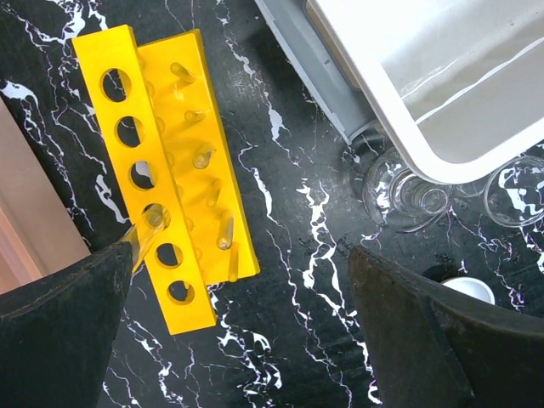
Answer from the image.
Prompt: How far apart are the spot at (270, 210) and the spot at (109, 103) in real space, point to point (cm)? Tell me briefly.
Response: The spot at (270, 210) and the spot at (109, 103) sit about 18.0 cm from each other.

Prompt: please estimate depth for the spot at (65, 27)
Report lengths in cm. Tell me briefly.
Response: From the viewpoint of this photo, the spot at (65, 27) is 30.8 cm away.

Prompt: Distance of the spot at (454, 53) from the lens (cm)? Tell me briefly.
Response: The camera sees the spot at (454, 53) at a depth of 33.6 cm.

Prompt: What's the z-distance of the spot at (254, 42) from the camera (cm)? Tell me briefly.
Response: The depth of the spot at (254, 42) is 32.3 cm.

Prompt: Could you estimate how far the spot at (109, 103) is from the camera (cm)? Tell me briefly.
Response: The distance from the camera to the spot at (109, 103) is 24.1 cm.

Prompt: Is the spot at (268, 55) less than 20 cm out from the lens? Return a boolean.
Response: False

